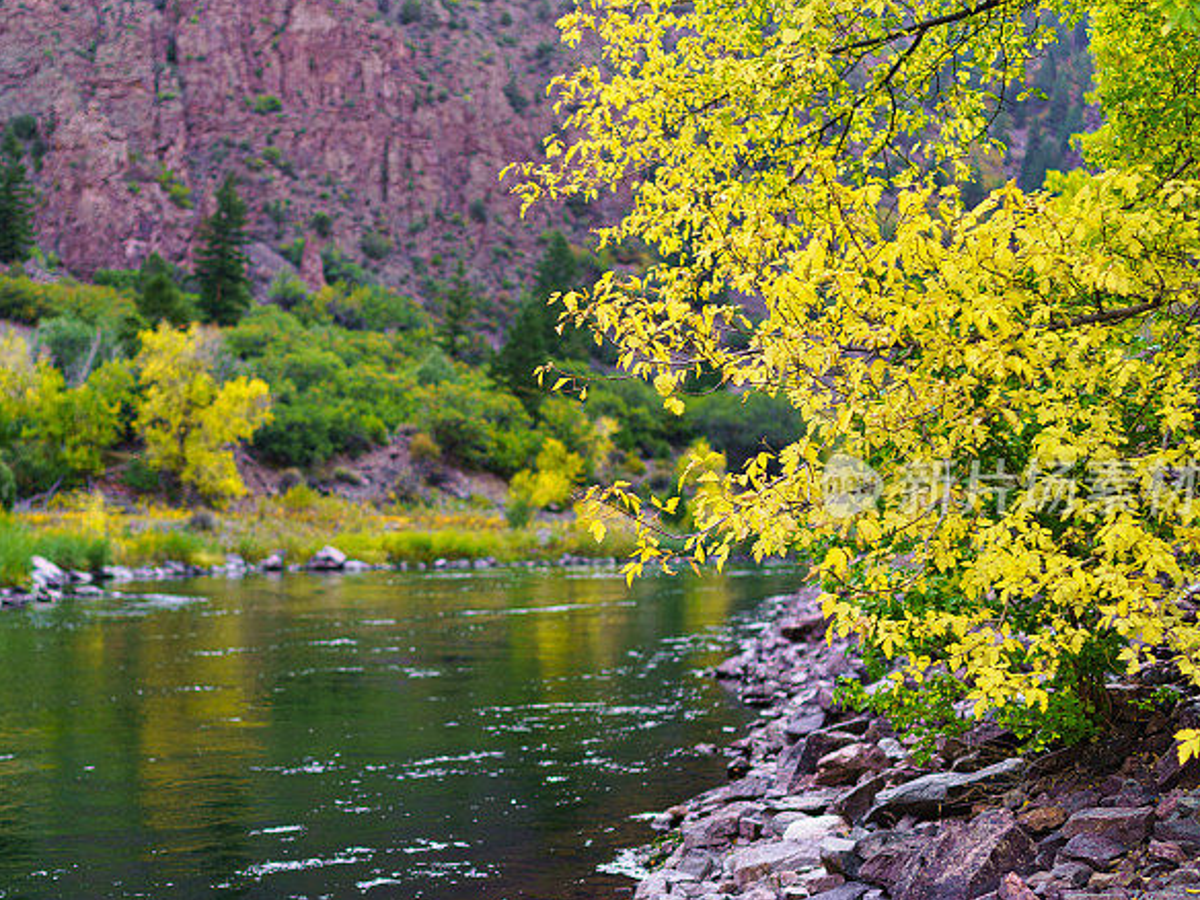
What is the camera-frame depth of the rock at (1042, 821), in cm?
687.1
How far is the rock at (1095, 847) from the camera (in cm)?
627.7
